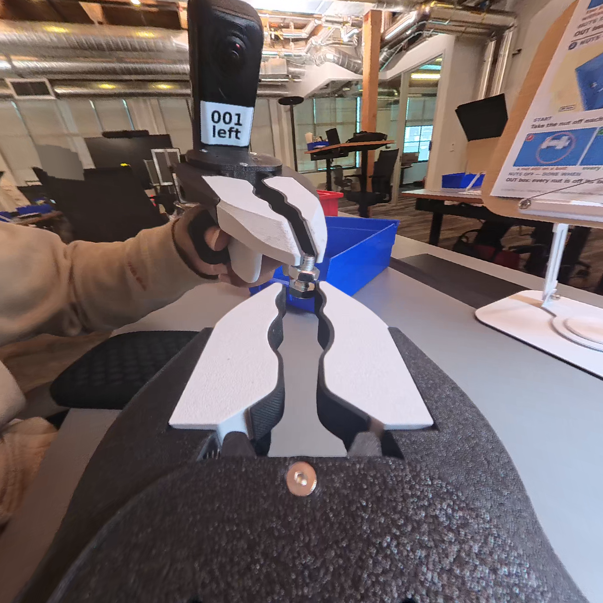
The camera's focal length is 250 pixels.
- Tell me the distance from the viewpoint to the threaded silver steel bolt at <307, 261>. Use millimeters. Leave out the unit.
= 126
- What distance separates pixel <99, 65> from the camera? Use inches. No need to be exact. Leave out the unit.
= 166
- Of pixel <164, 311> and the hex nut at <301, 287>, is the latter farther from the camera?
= no
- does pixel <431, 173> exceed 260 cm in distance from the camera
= yes
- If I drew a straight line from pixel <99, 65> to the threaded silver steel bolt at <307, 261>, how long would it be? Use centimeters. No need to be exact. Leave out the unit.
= 659
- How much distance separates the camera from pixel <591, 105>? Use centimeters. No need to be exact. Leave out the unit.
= 27
